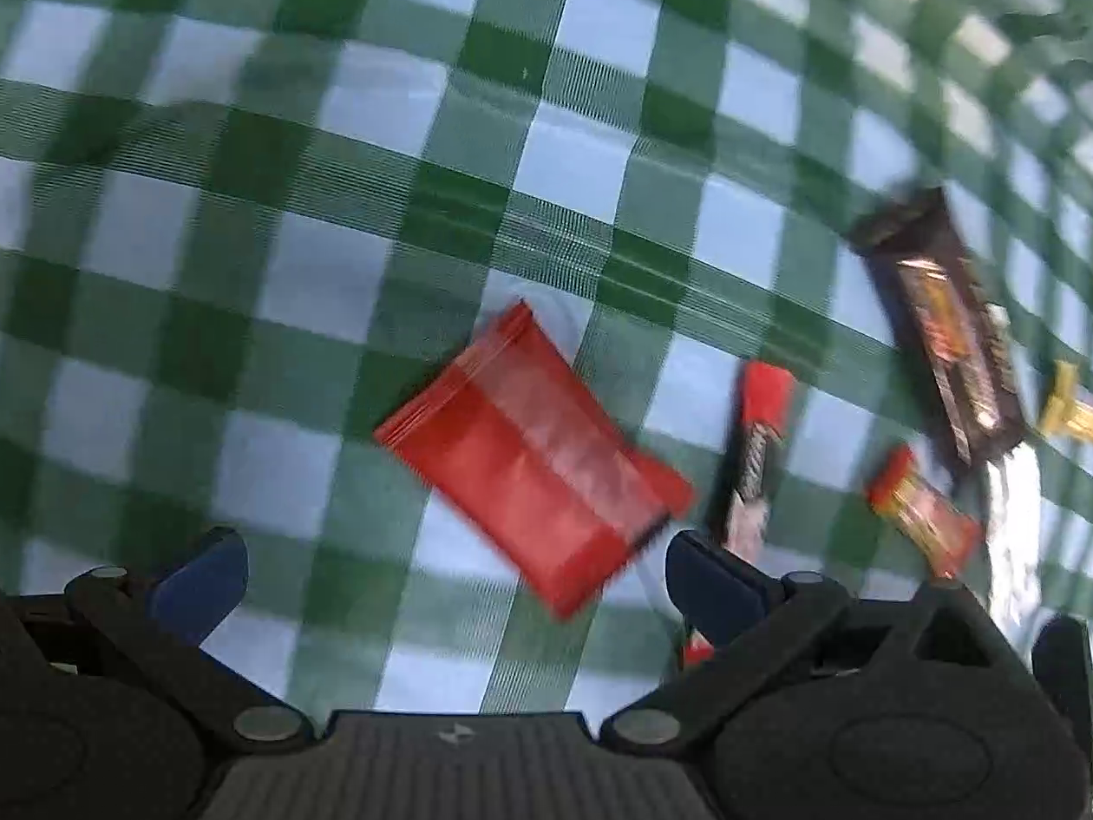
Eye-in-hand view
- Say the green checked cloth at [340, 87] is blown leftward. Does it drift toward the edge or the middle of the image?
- the edge
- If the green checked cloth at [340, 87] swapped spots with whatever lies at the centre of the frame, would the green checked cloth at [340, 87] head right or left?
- right
